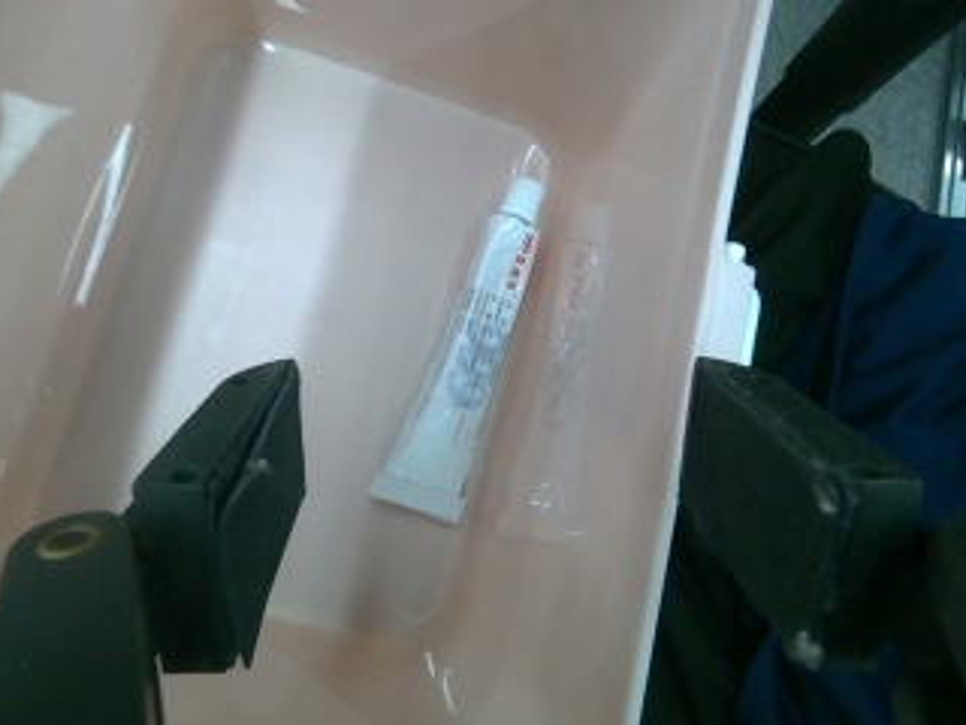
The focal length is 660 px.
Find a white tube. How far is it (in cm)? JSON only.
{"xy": [472, 354], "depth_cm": 23.8}
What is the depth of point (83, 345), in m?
0.224
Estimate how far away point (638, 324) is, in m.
0.165
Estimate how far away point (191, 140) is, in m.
0.240
